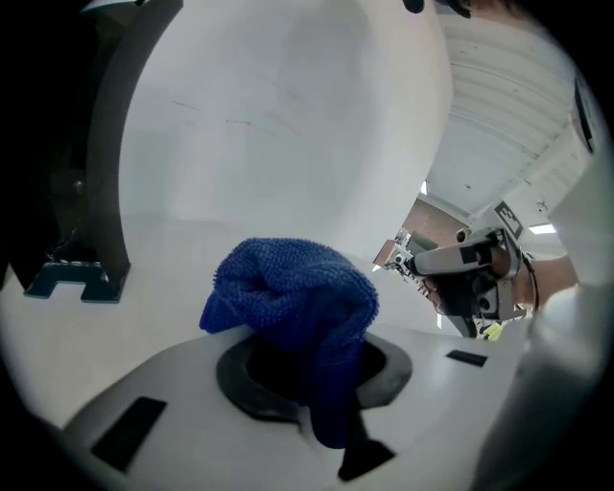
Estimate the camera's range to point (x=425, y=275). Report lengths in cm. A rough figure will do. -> about 14 cm
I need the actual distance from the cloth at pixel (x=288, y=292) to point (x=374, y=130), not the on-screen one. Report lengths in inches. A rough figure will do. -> about 20 in
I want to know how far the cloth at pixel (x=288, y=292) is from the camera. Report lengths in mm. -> about 66 mm
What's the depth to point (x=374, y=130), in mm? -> about 347 mm
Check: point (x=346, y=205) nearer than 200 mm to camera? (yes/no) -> no
